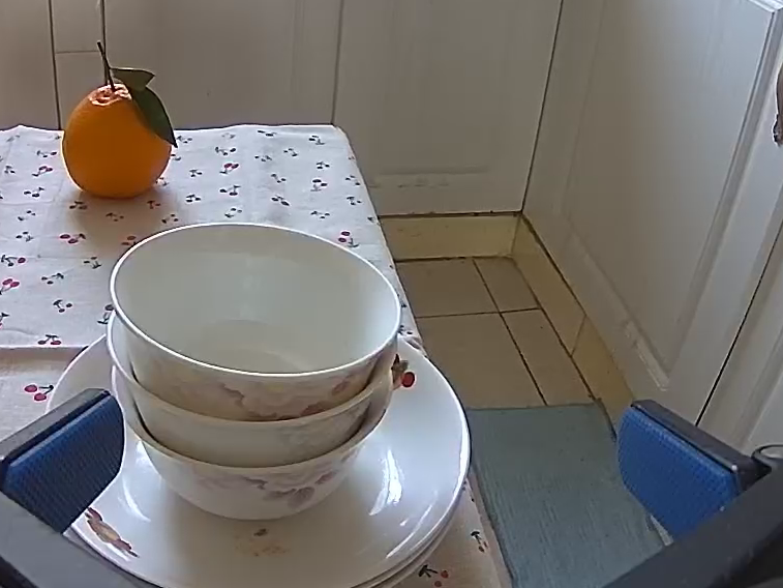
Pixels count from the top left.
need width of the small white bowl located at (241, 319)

~10.3 centimetres

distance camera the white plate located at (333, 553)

~28.4 centimetres

